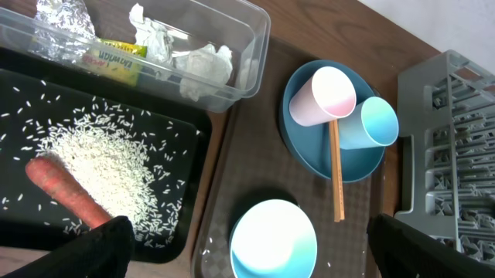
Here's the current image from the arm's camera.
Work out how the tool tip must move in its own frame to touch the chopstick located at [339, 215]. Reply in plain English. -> The hand-frame displacement from the fingertips to the chopstick located at [339, 215] is 0.118 m right, 0.162 m down and 0.180 m forward.
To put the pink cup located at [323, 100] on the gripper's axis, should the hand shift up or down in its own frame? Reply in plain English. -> In the end effector's frame, pointing straight at the pink cup located at [323, 100] requires the gripper to move down.
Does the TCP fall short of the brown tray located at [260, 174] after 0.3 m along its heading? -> no
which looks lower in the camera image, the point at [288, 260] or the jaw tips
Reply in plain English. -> The point at [288, 260] is lower in the camera image.
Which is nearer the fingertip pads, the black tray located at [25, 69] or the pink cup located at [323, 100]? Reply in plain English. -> It would be the pink cup.
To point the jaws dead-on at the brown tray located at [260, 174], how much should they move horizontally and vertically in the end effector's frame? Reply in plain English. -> The gripper should go 0.017 m right and 0.142 m down.
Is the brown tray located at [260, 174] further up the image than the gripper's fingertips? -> Yes.
